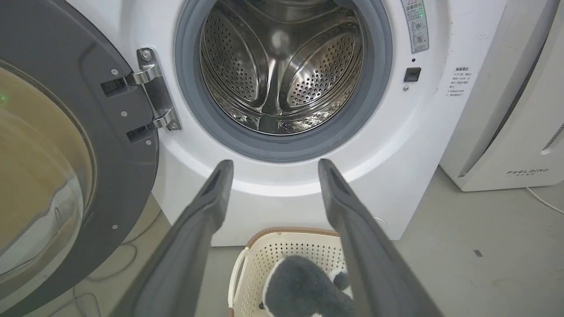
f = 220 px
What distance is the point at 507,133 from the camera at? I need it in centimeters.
56.3 cm
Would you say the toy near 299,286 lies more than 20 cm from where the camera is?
Yes
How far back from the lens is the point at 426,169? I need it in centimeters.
43.3 cm
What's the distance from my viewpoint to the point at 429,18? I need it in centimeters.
29.2 cm
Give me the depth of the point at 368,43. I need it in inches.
13.0 in
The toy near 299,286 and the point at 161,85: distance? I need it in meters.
0.454 m
